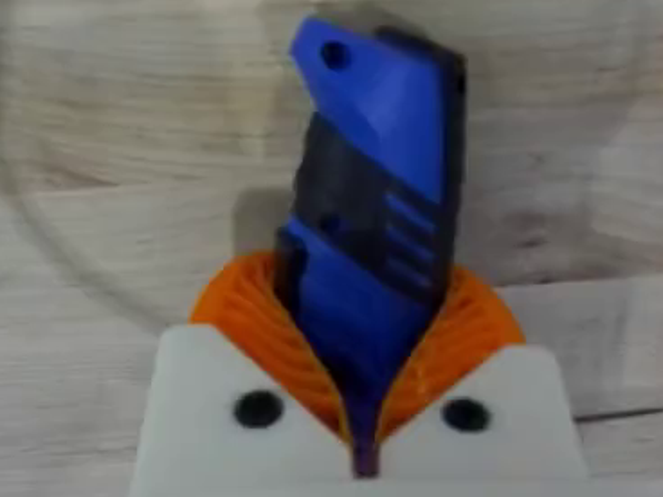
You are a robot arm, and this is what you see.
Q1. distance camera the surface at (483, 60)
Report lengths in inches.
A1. 7.3 inches

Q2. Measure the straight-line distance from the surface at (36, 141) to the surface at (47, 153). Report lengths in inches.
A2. 0.2 inches

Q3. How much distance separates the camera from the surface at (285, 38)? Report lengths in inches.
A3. 7.1 inches

